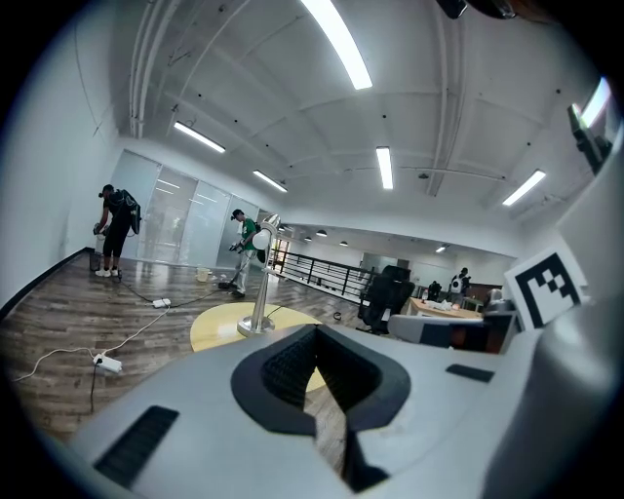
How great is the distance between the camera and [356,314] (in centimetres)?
319.9

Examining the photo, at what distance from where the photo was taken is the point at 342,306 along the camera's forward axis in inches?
141.75

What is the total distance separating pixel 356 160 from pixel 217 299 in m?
4.550

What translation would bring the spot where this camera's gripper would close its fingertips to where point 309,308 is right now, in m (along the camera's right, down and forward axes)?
(-0.108, 1.191, 2.912)

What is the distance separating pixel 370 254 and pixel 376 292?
17.233 ft

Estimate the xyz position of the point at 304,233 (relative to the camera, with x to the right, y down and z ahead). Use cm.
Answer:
(-42.9, -76.7, 656.5)

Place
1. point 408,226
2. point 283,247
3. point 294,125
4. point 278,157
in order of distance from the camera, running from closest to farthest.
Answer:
point 294,125 < point 408,226 < point 278,157 < point 283,247

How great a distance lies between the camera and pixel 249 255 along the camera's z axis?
2.941 metres

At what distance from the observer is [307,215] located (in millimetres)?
5374

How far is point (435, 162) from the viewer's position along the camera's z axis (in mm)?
2349

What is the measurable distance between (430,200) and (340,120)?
3194mm

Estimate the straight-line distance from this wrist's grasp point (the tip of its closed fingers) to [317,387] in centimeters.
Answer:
41.0

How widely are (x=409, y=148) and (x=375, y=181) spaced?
63.76 inches

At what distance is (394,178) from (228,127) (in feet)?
15.447

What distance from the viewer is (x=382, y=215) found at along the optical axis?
13.374ft

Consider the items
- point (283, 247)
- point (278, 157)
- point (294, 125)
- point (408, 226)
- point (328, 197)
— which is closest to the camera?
point (294, 125)

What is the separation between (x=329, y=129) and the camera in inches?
109.77

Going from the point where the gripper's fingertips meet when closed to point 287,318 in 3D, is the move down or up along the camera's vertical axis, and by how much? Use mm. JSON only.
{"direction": "down", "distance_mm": 318}

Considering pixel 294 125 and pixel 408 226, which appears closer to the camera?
pixel 294 125

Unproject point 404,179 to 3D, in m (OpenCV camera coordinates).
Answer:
(2.568, -2.025, 3.592)

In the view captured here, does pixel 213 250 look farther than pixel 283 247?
No

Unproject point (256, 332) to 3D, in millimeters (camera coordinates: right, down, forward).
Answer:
(-216, 312, 493)

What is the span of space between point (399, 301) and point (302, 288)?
328.9cm

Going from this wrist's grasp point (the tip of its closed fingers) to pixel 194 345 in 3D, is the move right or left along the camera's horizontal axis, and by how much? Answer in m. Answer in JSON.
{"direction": "left", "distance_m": 0.379}

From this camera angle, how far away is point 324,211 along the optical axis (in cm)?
504.4

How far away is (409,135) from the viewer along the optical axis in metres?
2.238

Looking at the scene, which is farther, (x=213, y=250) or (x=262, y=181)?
(x=262, y=181)
